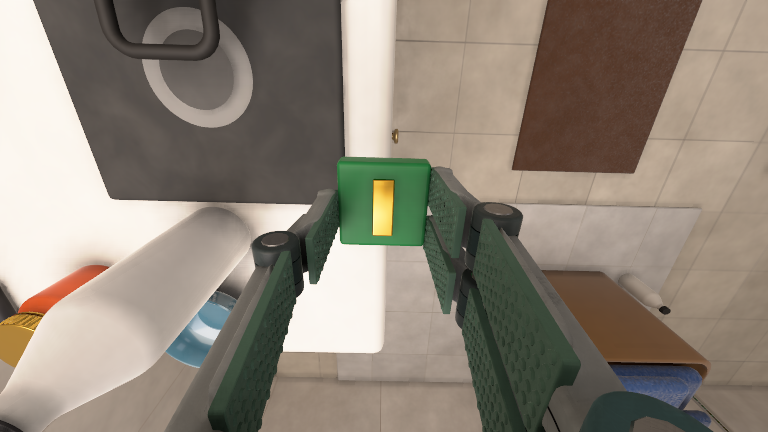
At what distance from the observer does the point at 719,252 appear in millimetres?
1327

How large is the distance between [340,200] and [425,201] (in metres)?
0.056

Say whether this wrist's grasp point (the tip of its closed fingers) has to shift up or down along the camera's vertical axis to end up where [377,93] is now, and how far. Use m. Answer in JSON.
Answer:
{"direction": "up", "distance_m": 0.115}

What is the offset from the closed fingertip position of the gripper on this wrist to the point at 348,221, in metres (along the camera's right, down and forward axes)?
(-0.023, -0.001, 0.019)

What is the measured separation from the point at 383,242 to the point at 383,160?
0.186 ft

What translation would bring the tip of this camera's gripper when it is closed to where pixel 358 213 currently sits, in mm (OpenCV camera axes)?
(-16, -6, 16)

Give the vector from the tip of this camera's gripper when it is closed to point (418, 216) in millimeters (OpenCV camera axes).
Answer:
(24, -4, 17)

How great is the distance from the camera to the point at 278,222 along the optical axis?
312 millimetres

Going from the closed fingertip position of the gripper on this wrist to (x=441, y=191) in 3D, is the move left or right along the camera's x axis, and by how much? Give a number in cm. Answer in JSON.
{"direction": "right", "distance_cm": 3.1}

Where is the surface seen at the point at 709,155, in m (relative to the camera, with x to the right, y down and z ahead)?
(1.297, -0.241, 1.143)

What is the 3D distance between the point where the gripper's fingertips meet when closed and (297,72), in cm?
15.9

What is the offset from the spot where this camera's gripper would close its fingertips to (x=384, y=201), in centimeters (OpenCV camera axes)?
(0.1, -1.4, 1.0)

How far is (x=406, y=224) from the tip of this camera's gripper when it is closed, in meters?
0.025

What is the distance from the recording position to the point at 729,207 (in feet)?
4.052

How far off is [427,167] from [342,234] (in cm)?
7.3

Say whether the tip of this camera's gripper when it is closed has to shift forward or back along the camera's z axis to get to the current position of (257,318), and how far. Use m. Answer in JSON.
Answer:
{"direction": "back", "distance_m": 0.091}

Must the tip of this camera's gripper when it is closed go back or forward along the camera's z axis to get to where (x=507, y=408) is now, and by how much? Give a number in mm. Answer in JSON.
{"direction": "back", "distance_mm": 96}

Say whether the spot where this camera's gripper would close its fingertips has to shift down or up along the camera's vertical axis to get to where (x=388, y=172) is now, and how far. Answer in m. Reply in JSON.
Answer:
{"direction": "up", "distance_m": 0.032}

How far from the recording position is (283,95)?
249 mm

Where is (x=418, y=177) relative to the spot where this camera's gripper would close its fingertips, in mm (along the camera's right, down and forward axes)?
(22, -29, 6)
